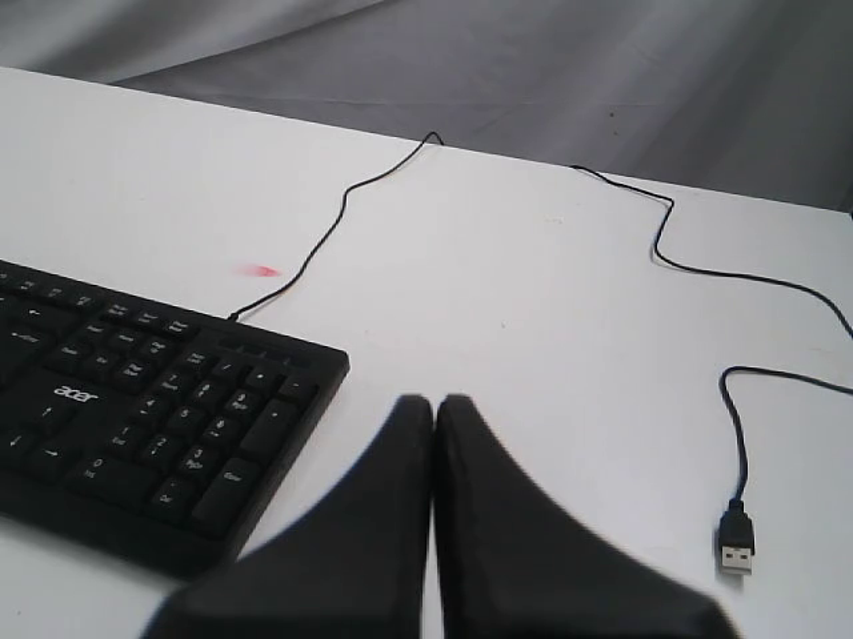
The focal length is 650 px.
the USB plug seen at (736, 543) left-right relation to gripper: Right
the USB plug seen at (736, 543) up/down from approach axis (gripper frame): Down: 14.5 cm
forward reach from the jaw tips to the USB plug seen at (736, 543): 14.7 cm
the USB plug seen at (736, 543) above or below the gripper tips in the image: Below
